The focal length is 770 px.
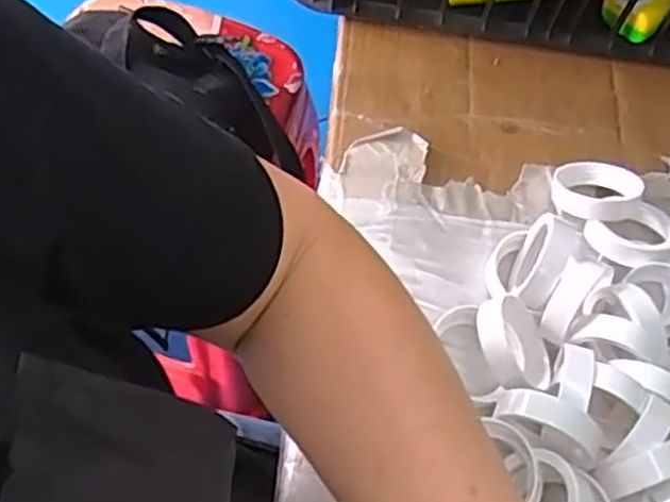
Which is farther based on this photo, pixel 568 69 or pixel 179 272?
pixel 568 69

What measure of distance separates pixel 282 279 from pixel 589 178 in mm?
257

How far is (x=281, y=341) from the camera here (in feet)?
1.03

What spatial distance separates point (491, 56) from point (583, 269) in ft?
0.63

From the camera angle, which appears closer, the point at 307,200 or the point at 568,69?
the point at 307,200

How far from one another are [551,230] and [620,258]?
5.3cm

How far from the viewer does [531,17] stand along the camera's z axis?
0.54m

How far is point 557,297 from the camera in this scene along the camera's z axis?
42.7cm

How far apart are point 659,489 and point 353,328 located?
0.18 meters

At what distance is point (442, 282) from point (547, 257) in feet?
0.20

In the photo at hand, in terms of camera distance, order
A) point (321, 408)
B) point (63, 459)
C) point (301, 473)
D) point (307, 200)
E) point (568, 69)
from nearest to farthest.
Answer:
point (63, 459) → point (321, 408) → point (307, 200) → point (301, 473) → point (568, 69)

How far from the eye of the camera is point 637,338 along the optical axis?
39.1 cm

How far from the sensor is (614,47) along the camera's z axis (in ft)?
1.78

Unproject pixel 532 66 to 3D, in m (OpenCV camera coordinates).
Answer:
(0.141, -0.132, 0.537)

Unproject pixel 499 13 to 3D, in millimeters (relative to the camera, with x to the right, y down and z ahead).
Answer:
(118, -171, 536)

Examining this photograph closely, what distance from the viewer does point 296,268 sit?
12.66 inches

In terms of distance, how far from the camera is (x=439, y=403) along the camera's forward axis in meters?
0.29

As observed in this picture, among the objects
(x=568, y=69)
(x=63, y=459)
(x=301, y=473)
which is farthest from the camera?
(x=568, y=69)

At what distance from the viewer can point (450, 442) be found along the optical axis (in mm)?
285

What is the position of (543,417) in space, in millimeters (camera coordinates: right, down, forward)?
(100, 78, 377)

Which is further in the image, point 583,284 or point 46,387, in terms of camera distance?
point 583,284

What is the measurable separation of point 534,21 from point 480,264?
20.1 centimetres

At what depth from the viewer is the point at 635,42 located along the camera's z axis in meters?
0.54
